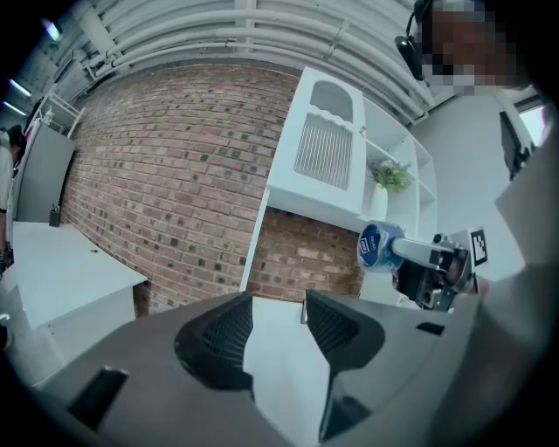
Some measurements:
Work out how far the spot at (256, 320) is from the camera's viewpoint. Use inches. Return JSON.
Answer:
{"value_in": 21.3}
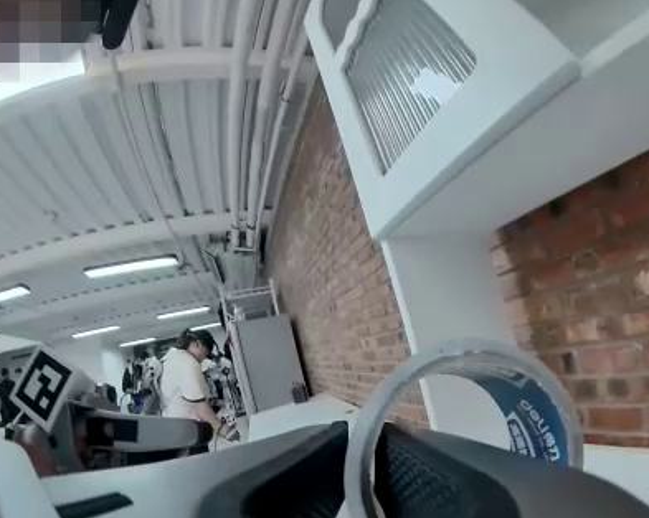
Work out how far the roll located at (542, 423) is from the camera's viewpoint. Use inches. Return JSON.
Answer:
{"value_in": 3.1}
